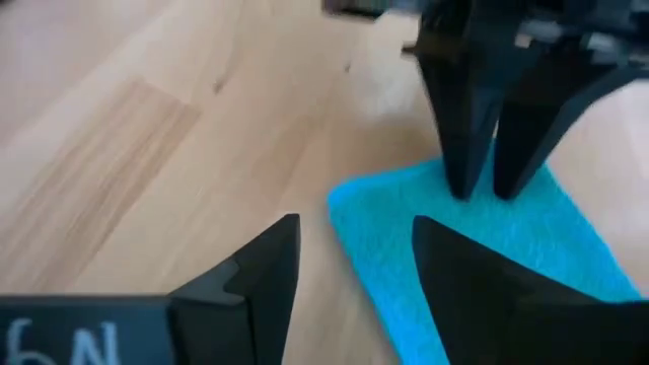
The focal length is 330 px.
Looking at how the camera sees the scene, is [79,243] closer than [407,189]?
Yes

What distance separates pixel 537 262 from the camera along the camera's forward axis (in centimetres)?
16.1

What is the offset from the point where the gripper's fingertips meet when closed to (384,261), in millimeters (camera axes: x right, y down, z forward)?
(14, 13, 26)

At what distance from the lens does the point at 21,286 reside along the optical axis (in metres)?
0.094

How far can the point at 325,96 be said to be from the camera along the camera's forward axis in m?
0.167

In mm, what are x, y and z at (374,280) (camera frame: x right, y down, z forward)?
(20, 38, 129)

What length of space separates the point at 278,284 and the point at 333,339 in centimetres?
4.7

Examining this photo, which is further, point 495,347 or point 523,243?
point 523,243

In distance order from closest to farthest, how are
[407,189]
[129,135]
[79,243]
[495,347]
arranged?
[495,347] < [79,243] < [129,135] < [407,189]

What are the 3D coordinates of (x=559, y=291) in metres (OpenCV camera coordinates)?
(0.044, 0.020, 0.061)

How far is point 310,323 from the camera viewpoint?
117mm

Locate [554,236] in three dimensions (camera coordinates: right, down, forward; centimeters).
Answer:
(12.0, 2.8, 17.1)

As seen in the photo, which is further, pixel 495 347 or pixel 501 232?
pixel 501 232

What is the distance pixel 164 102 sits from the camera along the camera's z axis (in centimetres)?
13.5

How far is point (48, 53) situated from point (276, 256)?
12.6 centimetres

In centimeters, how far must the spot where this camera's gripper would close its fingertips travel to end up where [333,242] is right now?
2.6

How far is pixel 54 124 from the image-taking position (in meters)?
0.116

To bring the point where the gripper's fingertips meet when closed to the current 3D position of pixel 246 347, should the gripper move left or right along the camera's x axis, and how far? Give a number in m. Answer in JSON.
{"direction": "left", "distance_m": 0.026}

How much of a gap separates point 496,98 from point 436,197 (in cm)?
5.1

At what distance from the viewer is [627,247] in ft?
0.655

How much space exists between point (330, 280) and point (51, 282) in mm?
89

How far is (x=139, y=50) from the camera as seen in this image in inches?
5.56

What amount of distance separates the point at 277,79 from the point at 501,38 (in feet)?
0.319

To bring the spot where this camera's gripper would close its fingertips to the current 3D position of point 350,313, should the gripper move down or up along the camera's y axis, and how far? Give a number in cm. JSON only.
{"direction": "down", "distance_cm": 3.1}

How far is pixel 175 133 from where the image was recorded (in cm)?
13.0

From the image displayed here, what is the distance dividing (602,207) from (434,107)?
14.6 centimetres

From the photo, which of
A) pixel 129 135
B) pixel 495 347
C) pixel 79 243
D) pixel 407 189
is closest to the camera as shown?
pixel 495 347
